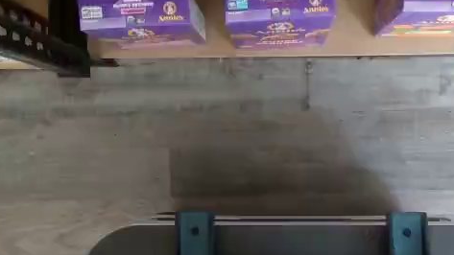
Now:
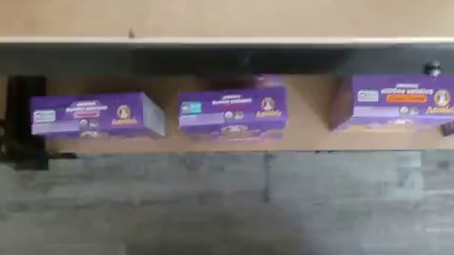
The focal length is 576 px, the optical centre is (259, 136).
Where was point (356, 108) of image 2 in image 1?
[406, 3]
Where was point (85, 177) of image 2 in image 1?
[127, 85]
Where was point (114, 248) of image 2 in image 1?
[158, 154]
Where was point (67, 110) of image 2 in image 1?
[114, 7]
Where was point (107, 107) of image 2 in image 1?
[153, 4]
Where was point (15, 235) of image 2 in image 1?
[62, 140]
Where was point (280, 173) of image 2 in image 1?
[320, 80]
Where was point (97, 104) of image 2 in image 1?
[143, 1]
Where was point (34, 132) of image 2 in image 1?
[82, 28]
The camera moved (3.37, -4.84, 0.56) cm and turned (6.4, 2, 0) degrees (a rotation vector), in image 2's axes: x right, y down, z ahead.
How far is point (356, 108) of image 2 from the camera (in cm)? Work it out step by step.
Same point in image 1: (406, 3)
Lens distortion: small
Corrected for the turn = (406, 3) rotated by (-6.4, -2, 0) degrees = (382, 70)
Disparity in y = 70 - 108 = -38 px
Pixels from centre = 70 - 136 = -66 px
Depth = (focal length * move down - pixels from centre * move ahead) / disparity = (576 * (-4.84) - (-66) * 0.56) / (-38) = (-2787.84 - (-36.96)) / (-38) = -2750.88 / (-38) = 72.4 cm
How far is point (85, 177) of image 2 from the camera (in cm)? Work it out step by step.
Same point in image 1: (127, 85)
Lens distortion: small
Corrected for the turn = (127, 85) rotated by (-6.4, -2, 0) degrees = (106, 149)
Disparity in y = 149 - 177 = -28 px
Pixels from centre = 149 - 136 = 13 px
Depth = (focal length * move down - pixels from centre * move ahead) / disparity = (576 * (-4.84) - 13 * 0.56) / (-28) = (-2787.84 - 7.28) / (-28) = -2795.12 / (-28) = 99.8 cm
